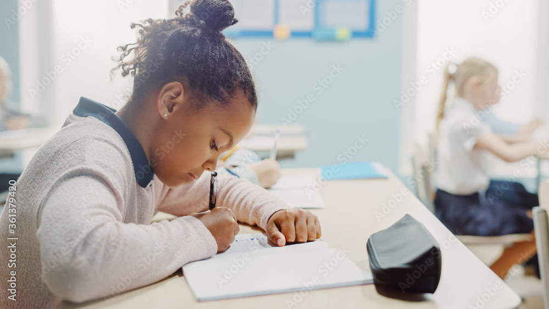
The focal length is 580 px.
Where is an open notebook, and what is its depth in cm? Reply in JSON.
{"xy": [270, 270], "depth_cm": 80.6}
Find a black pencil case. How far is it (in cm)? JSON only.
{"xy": [405, 257], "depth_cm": 75.5}
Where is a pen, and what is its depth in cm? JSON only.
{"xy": [213, 190], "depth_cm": 96.0}
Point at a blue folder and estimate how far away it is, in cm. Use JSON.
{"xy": [354, 170], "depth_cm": 147.4}
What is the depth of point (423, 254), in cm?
73.5
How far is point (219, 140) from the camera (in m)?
0.936
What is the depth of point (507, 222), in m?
1.765
